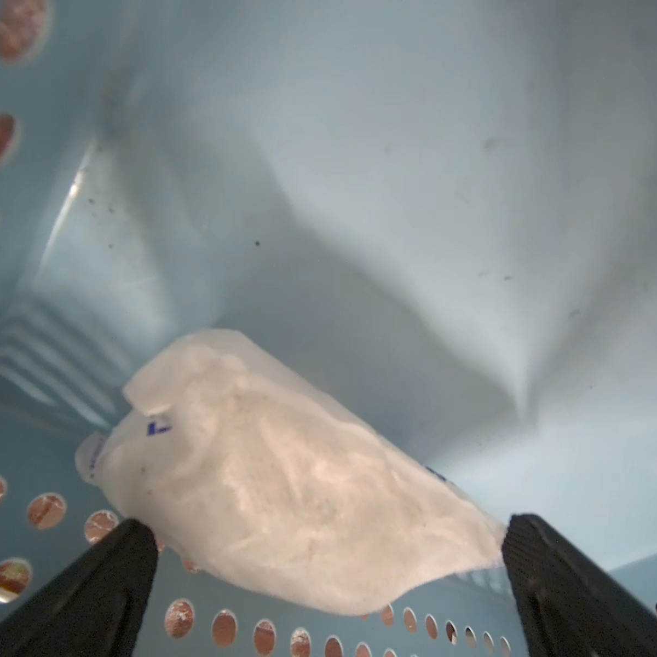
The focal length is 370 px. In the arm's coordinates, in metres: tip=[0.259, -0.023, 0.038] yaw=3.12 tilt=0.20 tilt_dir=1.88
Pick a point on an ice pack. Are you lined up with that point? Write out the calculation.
Ice pack: at (288, 501)
Going straight down, the gripper lands at: (329, 535)
Offset right in the image ≈ -0.010 m
Offset up in the image ≈ 0.012 m
Image right, in the arm's axes = (cos(yaw), sin(yaw)) = (cos(3.12), sin(3.12)) = (-1.000, 0.022)
Image up, in the arm's axes = (-sin(yaw), cos(yaw)) = (-0.022, -1.000)
Move = offset right × image right + offset up × image up = -0.010 × (-1.000, 0.022) + 0.012 × (-0.022, -1.000) = (0.010, -0.012) m
Goal = tip + move = (0.259, -0.023) + (0.010, -0.012) = (0.269, -0.035) m
Distance to move = √(0.010² + (-0.012)²) = 0.016 m
Lined up (within 0.02 m)? 0.016 < 0.02, so yes
